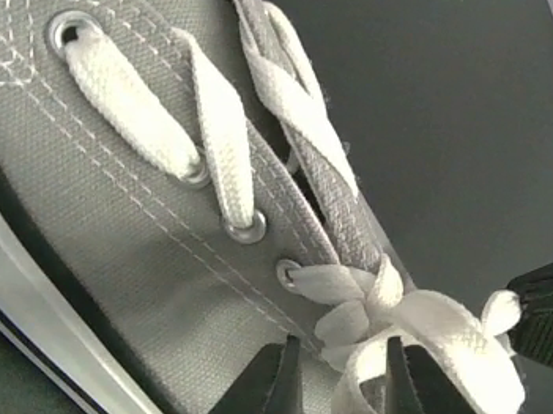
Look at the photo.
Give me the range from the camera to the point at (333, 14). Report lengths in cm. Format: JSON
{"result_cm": 25.6}
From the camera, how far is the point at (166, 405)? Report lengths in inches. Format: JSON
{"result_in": 5.0}
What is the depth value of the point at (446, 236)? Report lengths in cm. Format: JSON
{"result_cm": 29.2}
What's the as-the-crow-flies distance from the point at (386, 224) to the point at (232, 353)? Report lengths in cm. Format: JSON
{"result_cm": 13.4}
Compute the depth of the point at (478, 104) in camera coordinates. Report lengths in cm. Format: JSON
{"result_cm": 35.8}
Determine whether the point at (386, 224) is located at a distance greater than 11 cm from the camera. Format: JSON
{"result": true}
